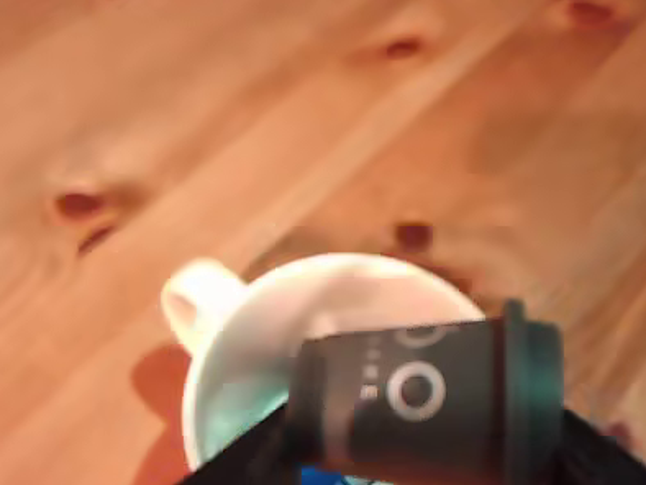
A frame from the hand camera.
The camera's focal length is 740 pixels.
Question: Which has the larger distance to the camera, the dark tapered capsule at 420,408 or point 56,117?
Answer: point 56,117

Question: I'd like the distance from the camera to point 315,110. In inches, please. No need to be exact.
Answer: 13

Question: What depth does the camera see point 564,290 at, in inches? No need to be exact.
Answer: 12

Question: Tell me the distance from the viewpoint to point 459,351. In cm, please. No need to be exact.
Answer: 11

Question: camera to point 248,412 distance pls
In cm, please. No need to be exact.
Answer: 20

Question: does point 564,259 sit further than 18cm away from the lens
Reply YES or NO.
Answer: YES

